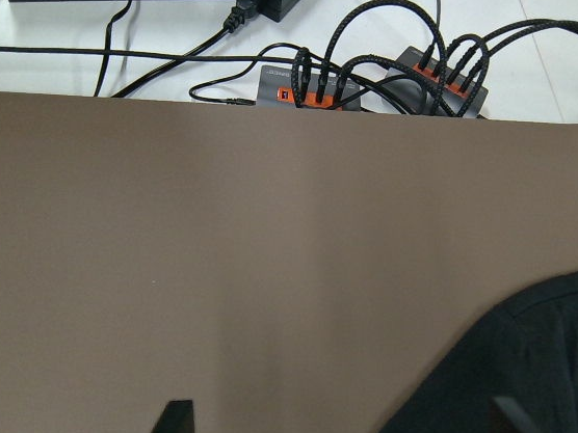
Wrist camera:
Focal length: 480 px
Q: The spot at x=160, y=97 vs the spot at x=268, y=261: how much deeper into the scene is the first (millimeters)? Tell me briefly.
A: Looks like 111 mm.
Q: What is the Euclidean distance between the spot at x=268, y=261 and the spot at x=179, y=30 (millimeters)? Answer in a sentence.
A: I get 251 mm.
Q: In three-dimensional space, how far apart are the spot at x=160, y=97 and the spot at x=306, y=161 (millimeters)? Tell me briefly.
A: 149 mm or so.
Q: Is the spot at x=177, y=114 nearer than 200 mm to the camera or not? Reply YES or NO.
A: NO.
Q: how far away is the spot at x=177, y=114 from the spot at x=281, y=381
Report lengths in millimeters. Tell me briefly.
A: 181 mm or so.
